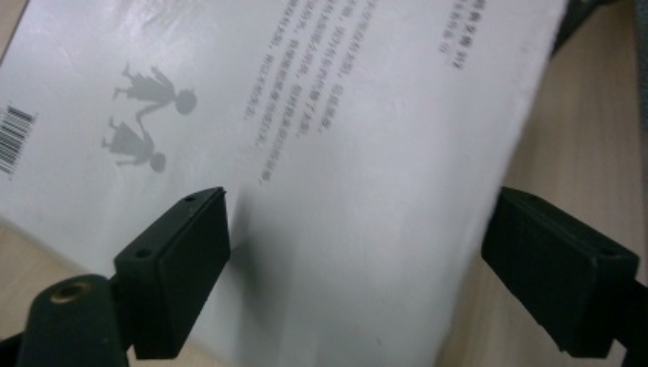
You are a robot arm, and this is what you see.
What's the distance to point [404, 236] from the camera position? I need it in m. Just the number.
0.08
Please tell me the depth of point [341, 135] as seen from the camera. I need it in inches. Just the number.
4
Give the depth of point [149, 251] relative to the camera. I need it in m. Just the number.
0.06
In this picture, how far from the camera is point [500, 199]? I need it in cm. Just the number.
8
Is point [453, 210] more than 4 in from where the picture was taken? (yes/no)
no
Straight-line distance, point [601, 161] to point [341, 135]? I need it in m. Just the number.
0.12
